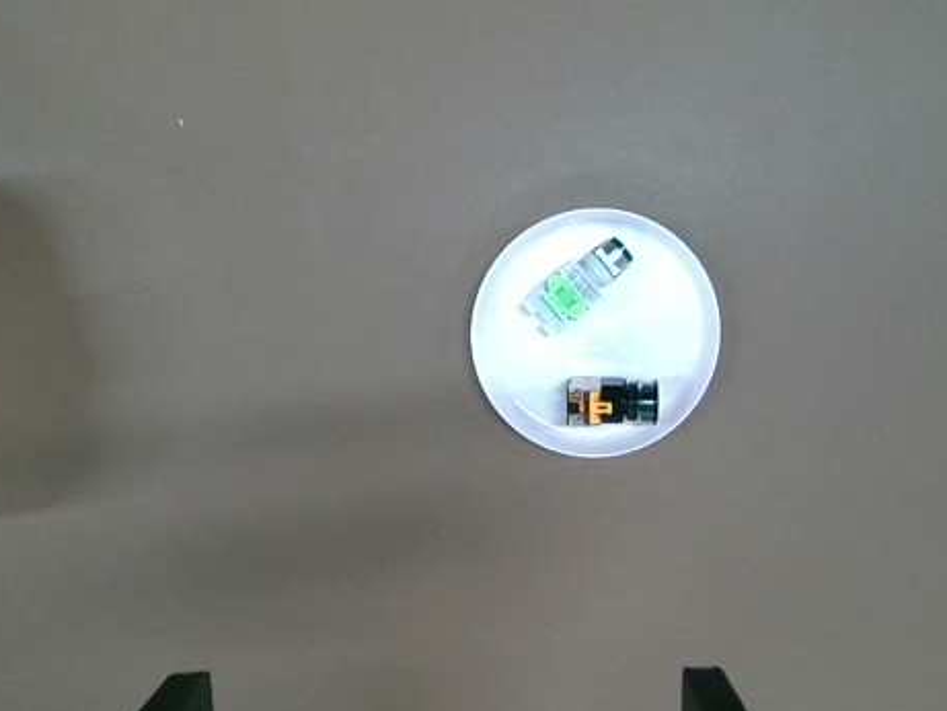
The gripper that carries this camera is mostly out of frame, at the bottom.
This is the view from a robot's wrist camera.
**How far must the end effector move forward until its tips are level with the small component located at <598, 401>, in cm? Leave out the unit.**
41.5

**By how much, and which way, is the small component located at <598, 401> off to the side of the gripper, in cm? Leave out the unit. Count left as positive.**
-8.6

